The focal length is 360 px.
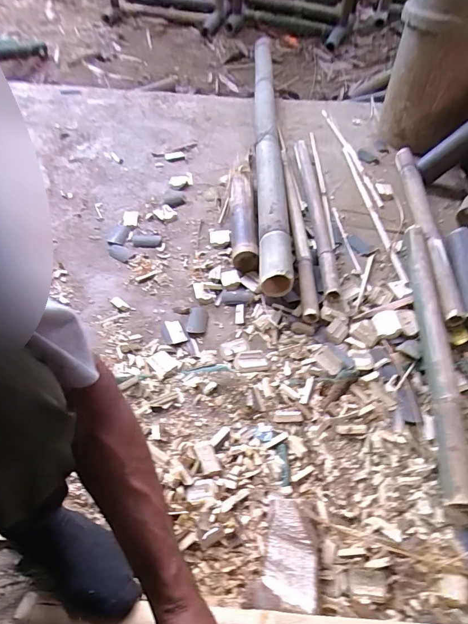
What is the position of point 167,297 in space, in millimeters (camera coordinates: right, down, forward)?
(-147, -23, 814)

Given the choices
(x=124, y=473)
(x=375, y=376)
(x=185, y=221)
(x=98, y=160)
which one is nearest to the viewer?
(x=124, y=473)

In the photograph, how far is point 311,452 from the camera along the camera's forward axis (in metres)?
0.584

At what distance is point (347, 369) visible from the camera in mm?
683

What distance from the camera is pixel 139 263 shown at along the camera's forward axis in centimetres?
87.7

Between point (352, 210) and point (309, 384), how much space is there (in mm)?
567

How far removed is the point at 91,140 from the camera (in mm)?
1208

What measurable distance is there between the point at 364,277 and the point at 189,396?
49.6 cm

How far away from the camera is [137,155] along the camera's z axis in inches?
46.53

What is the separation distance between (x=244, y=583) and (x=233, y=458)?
0.180 metres

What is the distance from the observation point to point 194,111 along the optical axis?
1.345 m

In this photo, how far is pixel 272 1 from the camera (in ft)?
7.167

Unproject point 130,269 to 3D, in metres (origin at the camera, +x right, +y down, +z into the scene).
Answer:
(-0.240, -0.089, 0.865)

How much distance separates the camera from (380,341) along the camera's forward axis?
2.421 ft

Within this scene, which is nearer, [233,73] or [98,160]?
[98,160]

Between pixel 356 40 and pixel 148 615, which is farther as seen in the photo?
pixel 356 40

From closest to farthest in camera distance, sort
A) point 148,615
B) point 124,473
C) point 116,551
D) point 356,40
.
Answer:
point 124,473 < point 148,615 < point 116,551 < point 356,40

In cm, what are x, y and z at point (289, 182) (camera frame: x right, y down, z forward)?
(14.7, -33.2, 105.4)

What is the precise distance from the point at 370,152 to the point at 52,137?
994mm

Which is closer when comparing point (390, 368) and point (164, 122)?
point (390, 368)

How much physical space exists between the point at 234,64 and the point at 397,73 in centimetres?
114.9

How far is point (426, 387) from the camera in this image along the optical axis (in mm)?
676

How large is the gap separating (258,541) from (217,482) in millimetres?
105
